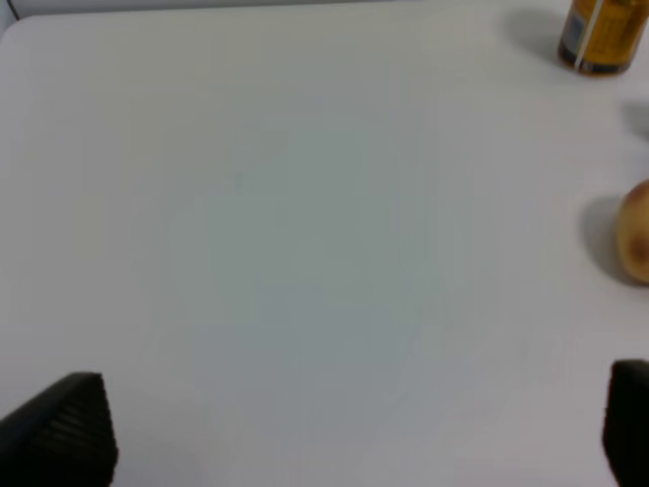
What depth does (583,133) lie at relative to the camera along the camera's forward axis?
0.515m

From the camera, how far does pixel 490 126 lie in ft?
1.716

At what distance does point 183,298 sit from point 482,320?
20.0 centimetres

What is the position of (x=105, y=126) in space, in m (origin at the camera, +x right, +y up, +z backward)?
(-0.187, 0.098, -0.534)

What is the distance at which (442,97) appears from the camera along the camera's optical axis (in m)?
0.548

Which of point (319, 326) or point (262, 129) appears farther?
point (262, 129)

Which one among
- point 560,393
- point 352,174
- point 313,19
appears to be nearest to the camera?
point 560,393

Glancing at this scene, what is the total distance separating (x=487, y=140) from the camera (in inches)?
20.17

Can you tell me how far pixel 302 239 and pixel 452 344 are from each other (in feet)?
0.429

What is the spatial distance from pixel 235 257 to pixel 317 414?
0.434 ft

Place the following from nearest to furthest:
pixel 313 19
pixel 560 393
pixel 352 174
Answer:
pixel 560 393
pixel 352 174
pixel 313 19

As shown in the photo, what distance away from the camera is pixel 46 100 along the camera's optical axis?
1.831 ft

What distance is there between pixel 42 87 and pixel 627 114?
519 millimetres

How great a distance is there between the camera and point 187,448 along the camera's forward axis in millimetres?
355

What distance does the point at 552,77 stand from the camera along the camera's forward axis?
56.2cm

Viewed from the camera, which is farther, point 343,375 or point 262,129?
point 262,129

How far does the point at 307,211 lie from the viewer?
466 mm

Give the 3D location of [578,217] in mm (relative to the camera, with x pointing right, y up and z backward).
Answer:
(188, 17, -459)

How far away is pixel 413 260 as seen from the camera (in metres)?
0.435

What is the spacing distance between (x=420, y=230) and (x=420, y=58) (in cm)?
21.3

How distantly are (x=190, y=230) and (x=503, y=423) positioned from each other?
25.2 centimetres

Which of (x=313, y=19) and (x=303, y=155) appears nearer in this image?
(x=303, y=155)

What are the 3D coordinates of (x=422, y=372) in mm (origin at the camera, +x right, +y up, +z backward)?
(61, -82, -380)
